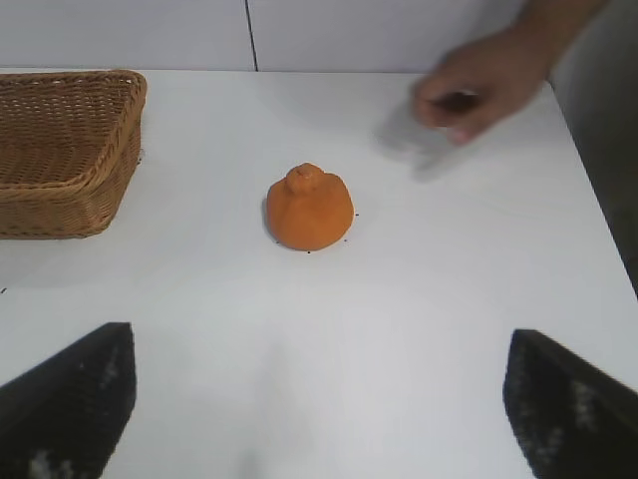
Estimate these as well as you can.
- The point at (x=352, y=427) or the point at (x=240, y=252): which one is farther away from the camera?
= point at (x=240, y=252)
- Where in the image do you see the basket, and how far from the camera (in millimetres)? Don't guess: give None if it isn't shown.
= (x=60, y=200), 433 mm
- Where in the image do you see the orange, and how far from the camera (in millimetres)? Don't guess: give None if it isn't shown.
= (x=310, y=209), 446 mm
